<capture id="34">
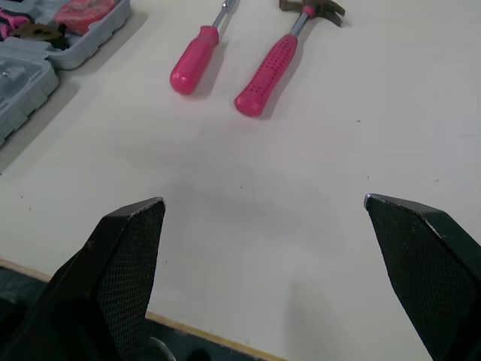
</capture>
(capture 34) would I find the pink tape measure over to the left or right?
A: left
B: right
A

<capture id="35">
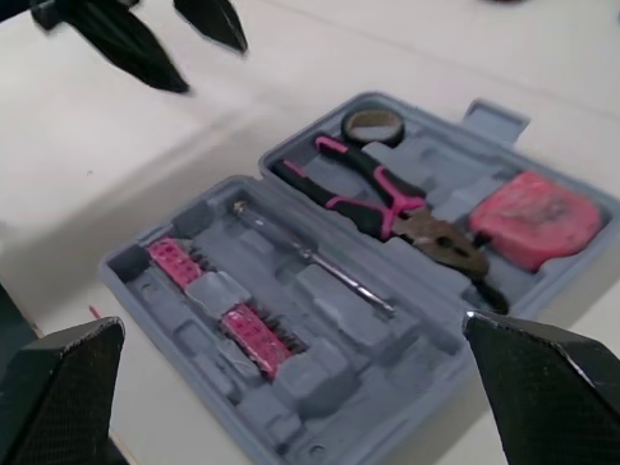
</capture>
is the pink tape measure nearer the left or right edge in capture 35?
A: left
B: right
B

